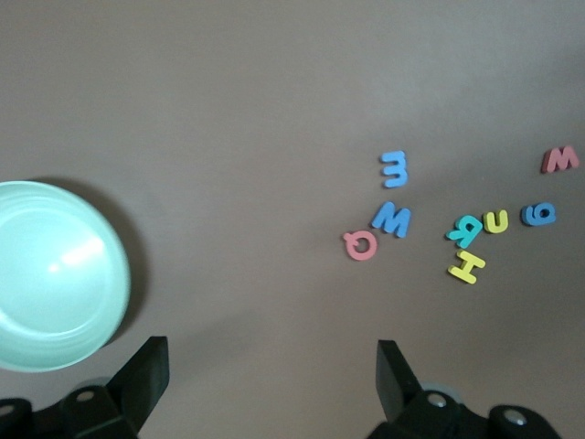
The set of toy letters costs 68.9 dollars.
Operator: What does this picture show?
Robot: A round mint green dish and some scattered colourful letters lie on a plain grey-brown surface, with black gripper parts at the bottom edge.
Operator: Distance of pixel (39, 158) from the lens? (in inches) Return JSON.
Robot: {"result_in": 14.5}
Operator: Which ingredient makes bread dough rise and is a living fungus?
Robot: Yeast
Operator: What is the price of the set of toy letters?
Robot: The set of toy letters costs 68.9 dollars.
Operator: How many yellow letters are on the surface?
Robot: Two
Operator: Depth reading at pixel (502, 233)? (in inches) Return JSON.
Robot: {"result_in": 15.6}
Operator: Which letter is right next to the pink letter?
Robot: The blue M is right next to the pink letter.
